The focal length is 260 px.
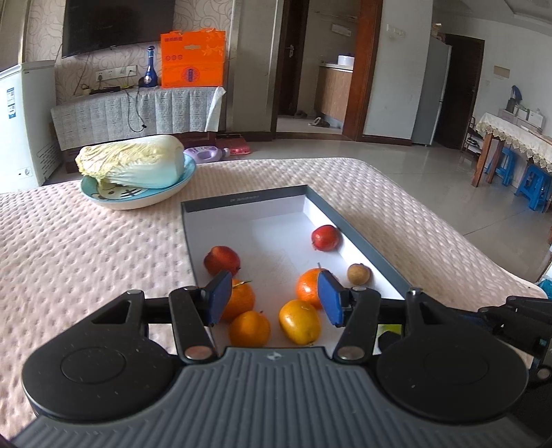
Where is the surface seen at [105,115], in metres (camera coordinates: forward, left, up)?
(1.296, 1.093, 0.648)

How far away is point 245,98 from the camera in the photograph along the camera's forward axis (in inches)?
75.98

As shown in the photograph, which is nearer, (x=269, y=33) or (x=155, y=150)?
(x=155, y=150)

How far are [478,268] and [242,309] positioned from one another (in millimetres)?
337

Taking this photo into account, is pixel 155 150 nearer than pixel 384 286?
No

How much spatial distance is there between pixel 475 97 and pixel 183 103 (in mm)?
4154

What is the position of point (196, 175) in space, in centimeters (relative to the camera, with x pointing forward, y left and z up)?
(43.6, 13.8, 7.2)

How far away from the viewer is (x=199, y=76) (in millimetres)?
1401

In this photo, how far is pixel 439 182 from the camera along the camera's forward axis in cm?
201.5

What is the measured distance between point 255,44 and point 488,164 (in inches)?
109.50

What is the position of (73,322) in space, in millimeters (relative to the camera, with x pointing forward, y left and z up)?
(173, 193, -102)

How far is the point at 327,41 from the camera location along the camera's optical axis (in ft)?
9.38

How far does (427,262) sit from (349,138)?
8.464 ft

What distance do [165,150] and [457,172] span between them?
3.02 meters

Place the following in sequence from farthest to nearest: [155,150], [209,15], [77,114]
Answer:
1. [209,15]
2. [77,114]
3. [155,150]

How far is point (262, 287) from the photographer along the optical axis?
24.6cm

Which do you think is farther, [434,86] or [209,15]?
[434,86]

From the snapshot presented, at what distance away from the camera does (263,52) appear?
175.3 centimetres

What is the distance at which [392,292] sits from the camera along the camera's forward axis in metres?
0.22

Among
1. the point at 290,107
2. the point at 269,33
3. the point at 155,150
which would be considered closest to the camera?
the point at 155,150

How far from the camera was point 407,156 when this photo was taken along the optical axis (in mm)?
2456

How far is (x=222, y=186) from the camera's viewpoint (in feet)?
1.37

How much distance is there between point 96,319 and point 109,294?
7.18 inches
